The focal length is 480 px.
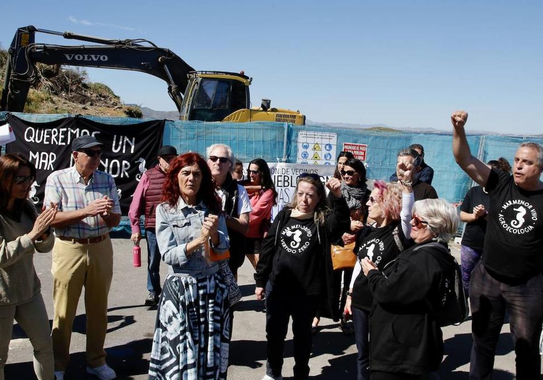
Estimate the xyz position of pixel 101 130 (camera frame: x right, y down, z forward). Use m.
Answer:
(-3.33, -1.16, 9.49)

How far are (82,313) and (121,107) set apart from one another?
86.0 feet

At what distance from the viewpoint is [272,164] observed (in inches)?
371

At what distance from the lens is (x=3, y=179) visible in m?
3.13

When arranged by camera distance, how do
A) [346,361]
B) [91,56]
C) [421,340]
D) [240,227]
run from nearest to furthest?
[421,340] → [240,227] → [346,361] → [91,56]

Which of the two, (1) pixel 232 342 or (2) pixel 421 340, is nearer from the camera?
(2) pixel 421 340

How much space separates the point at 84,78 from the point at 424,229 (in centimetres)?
3093

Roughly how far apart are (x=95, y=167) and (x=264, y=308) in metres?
2.94

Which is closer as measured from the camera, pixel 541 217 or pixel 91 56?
pixel 541 217

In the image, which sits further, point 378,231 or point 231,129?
point 231,129

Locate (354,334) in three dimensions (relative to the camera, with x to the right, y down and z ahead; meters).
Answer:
(0.91, 1.60, 5.34)

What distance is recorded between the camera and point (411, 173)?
4.57 meters

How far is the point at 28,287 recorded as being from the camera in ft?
10.6

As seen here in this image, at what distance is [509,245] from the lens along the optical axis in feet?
11.6

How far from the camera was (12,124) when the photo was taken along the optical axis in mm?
9490

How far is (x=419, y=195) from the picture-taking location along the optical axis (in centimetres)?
475

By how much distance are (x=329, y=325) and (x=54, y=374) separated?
2.99 meters

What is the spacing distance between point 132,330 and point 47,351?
184 centimetres

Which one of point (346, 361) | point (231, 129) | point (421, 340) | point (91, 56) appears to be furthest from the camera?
point (91, 56)

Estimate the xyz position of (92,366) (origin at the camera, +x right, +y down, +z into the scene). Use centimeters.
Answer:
(-151, 149, 408)

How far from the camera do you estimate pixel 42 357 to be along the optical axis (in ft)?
10.9

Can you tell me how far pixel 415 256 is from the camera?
2.84 m

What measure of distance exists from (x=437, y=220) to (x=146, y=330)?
350 cm
